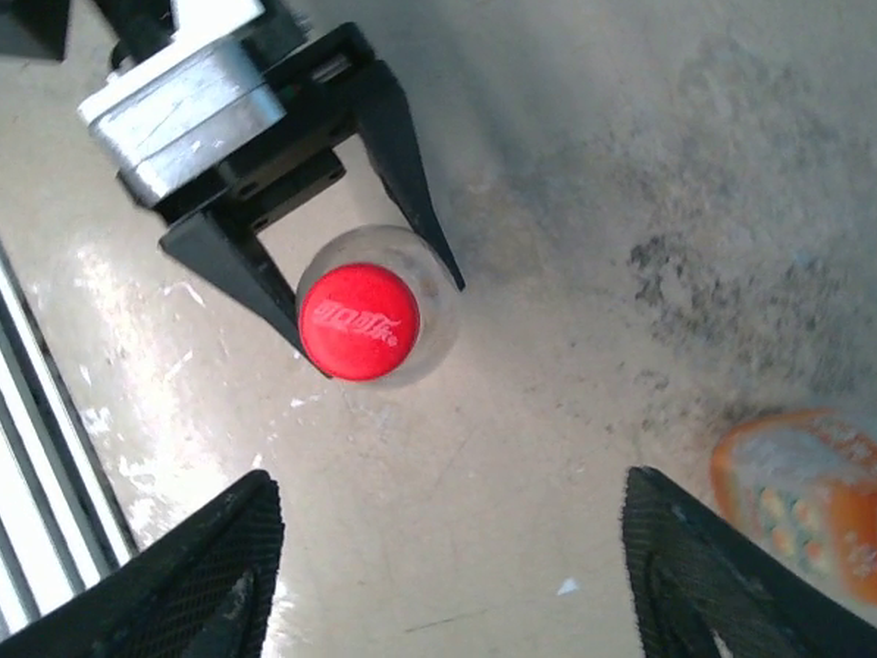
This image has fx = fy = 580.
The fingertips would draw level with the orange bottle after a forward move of 13.4cm.
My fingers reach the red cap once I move 2.4cm to the left, 0.2cm up and 5.7cm forward.
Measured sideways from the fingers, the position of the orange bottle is 17.8cm to the right.
